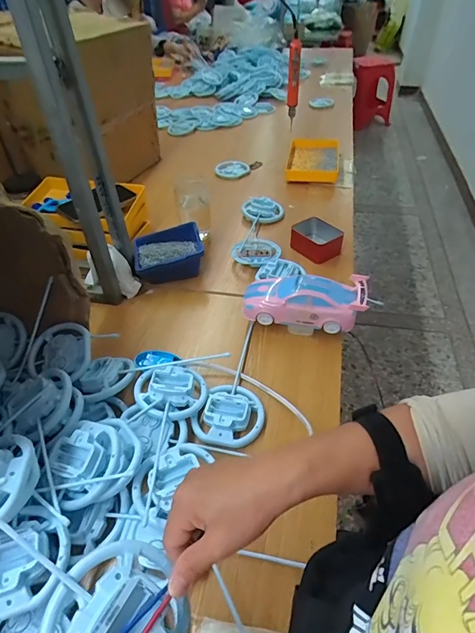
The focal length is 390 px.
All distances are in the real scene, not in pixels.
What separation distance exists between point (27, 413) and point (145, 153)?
824 mm

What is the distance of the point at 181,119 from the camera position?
126.5 cm

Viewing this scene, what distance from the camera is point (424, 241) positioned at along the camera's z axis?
1713mm

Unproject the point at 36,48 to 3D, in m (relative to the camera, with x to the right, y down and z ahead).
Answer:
(-0.239, -0.320, 0.469)

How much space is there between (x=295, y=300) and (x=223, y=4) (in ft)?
5.203

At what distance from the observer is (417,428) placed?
0.988ft

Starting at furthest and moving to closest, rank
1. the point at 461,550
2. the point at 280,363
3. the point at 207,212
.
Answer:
the point at 207,212 > the point at 280,363 > the point at 461,550

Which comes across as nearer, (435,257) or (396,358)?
(396,358)

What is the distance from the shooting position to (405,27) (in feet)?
4.704

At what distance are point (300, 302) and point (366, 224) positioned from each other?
1300mm

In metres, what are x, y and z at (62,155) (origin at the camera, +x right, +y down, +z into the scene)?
(-0.247, -0.227, 0.556)

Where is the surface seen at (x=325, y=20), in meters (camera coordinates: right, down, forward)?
(0.317, -1.074, 1.428)

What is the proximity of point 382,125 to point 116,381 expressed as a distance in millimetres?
1743

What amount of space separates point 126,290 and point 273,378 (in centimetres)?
32.6

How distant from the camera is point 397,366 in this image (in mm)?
1449

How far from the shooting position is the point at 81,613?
274mm

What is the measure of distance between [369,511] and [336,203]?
73.1 centimetres

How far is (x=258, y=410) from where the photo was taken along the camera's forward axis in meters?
0.564

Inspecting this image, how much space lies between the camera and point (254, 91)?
4.249 ft

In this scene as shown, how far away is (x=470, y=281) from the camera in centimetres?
158.6

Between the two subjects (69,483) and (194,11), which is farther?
(194,11)

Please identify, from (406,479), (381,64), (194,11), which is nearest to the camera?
(406,479)

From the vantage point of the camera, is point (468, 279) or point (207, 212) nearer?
point (207, 212)
